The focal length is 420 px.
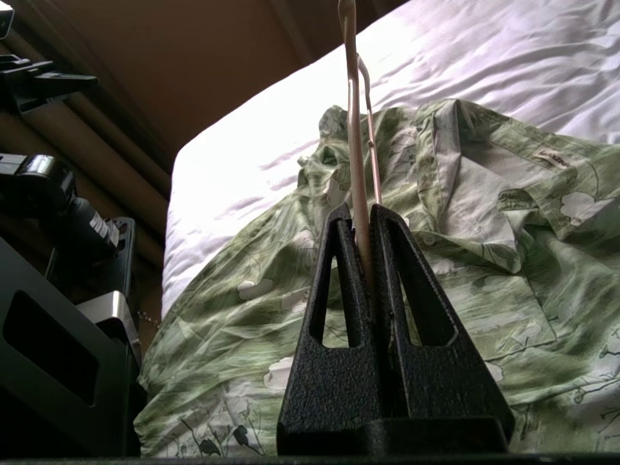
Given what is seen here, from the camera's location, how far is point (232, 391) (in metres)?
0.416

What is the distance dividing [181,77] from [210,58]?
0.412 ft

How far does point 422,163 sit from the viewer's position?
19.69 inches

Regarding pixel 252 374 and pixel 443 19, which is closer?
pixel 252 374

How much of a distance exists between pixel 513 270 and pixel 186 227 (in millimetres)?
541

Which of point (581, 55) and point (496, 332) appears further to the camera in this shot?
point (581, 55)

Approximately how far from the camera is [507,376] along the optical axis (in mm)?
317

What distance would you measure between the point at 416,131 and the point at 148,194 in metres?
1.358

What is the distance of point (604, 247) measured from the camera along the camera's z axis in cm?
34.0

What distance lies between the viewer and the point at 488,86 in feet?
1.867

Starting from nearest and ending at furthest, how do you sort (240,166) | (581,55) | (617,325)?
1. (617,325)
2. (581,55)
3. (240,166)

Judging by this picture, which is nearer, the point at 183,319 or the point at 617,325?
the point at 617,325

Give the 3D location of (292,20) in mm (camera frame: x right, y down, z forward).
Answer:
(-66, -790, 1530)

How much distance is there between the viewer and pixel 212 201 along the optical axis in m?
0.735

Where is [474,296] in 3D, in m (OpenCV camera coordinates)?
(0.155, 0.060, 0.381)

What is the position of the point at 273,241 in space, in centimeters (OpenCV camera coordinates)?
(-5.0, 1.3, 55.6)

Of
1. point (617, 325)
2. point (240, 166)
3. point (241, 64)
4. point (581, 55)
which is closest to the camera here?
point (617, 325)

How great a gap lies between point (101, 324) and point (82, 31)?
115.4 centimetres

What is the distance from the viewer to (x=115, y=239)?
0.756 meters

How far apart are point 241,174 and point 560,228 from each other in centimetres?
53.3

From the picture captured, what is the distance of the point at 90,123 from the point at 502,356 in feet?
5.141

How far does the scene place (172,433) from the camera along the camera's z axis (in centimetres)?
42.6

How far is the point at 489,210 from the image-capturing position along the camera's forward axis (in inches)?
16.92
